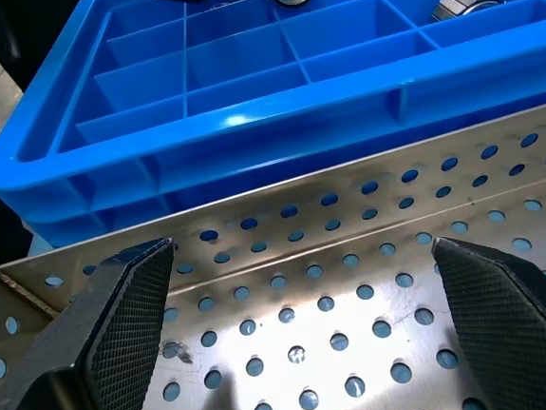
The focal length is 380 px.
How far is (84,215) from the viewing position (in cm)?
13.6

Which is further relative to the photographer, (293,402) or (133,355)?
(293,402)

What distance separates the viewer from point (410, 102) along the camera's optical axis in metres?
0.131

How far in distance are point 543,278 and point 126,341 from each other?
3.17 inches

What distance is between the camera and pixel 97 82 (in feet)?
0.713

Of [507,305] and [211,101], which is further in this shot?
[211,101]

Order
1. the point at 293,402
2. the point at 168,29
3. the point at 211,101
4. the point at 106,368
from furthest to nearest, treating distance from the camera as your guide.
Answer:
the point at 168,29 → the point at 211,101 → the point at 293,402 → the point at 106,368

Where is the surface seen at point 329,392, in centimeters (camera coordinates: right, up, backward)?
(1.8, -6.0, -12.0)

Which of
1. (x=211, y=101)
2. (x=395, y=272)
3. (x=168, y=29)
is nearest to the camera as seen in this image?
(x=395, y=272)

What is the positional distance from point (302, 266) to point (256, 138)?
54 mm

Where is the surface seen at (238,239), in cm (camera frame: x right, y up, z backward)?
(-1.3, -1.3, -14.1)

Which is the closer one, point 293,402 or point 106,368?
point 106,368

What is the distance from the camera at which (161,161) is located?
0.133 metres

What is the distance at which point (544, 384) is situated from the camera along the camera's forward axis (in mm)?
63

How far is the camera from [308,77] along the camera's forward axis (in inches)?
6.67

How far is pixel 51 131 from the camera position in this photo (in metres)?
0.165

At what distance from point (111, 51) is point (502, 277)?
26.5cm

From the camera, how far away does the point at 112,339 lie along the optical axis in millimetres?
62

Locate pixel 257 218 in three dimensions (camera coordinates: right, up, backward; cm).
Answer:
(-0.6, -0.5, -13.5)

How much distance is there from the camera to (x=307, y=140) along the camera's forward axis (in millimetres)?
136

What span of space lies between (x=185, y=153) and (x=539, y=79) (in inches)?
4.99

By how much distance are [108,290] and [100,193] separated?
0.077 metres

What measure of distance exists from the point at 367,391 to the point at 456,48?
116mm
